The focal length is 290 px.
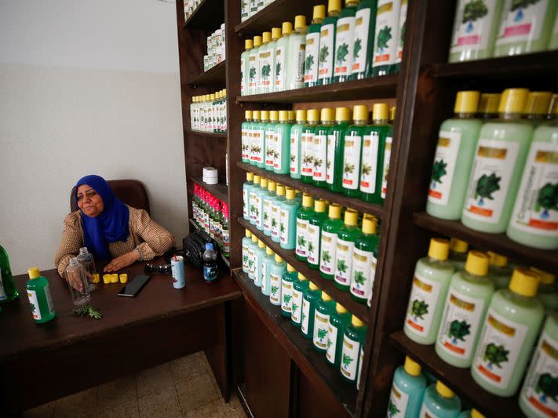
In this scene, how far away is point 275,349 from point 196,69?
2270mm

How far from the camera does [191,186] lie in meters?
2.78

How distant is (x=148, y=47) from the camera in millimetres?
2420

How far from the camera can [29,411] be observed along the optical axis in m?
1.77

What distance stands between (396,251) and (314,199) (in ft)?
1.54

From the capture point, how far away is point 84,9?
217 centimetres

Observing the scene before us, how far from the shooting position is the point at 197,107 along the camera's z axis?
7.46ft

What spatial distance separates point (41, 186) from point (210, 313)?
72.7 inches

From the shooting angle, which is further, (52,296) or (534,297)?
(52,296)

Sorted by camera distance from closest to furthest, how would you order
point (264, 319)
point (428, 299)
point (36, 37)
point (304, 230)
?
point (428, 299), point (304, 230), point (264, 319), point (36, 37)

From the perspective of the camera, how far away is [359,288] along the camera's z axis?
34.8 inches

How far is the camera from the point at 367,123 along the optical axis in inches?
34.5

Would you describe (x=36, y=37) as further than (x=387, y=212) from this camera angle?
Yes

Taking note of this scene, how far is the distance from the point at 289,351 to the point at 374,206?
77cm

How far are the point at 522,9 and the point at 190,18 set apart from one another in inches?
83.5

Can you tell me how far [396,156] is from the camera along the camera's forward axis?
26.1 inches

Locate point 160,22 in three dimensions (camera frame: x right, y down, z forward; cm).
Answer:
(-101, -158, 242)

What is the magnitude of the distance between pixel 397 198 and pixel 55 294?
1.73 metres

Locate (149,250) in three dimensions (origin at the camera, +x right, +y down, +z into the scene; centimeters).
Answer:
(-87, 28, 192)

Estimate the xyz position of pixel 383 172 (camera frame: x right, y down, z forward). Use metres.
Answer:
(0.28, -0.10, 0.78)

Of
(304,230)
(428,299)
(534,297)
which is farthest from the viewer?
(304,230)

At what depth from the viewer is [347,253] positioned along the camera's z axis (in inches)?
36.3

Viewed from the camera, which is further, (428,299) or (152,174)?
(152,174)
